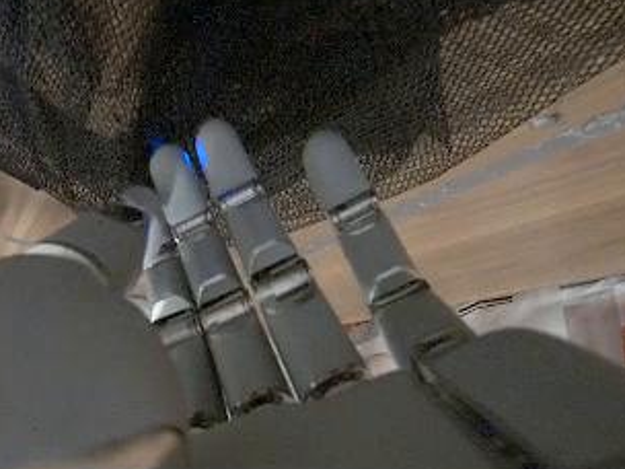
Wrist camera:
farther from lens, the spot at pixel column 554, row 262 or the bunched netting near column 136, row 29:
the spot at pixel column 554, row 262
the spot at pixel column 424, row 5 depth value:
22.6 centimetres
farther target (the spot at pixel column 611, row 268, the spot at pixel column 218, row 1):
the spot at pixel column 611, row 268
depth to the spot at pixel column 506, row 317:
61.7 centimetres
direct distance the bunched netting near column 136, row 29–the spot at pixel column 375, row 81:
12.1 centimetres
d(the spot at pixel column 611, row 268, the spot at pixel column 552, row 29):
34.5 centimetres
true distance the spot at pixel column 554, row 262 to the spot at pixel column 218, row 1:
41.5 centimetres
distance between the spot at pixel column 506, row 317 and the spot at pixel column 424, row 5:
46.2 centimetres
